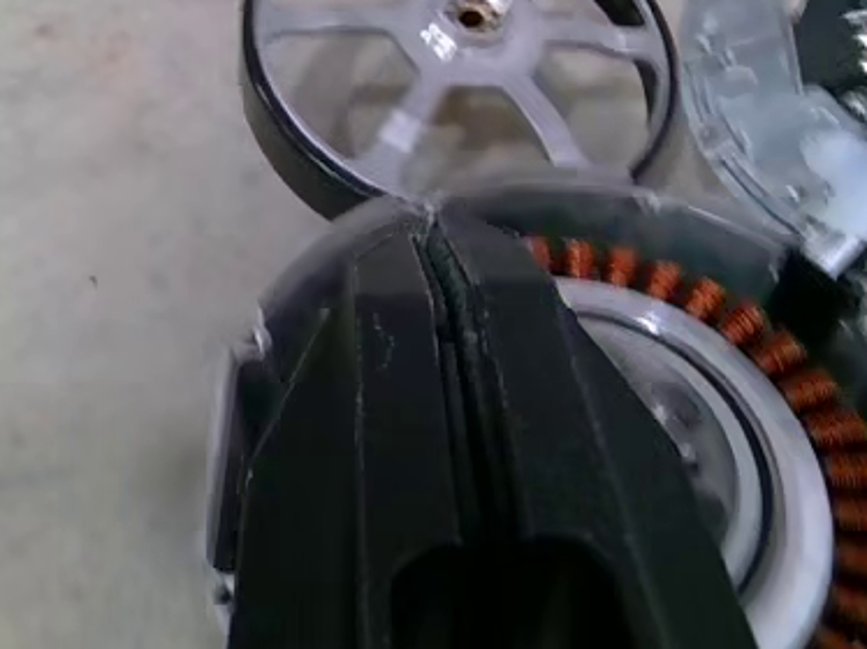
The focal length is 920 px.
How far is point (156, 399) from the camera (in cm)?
15.1
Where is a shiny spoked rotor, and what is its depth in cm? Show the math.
Position in the image: (511, 17)
Edges: (244, 61), (655, 8)
Apparent size = √((655 - 244)² + (61 - 8)²) = 414 px
True size ≈ 7.6 cm
Distance = focal length · true size / apparent size = 920 · 7.6 / 414 = 16.9 cm
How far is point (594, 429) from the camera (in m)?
0.06
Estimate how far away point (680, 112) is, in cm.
15.5
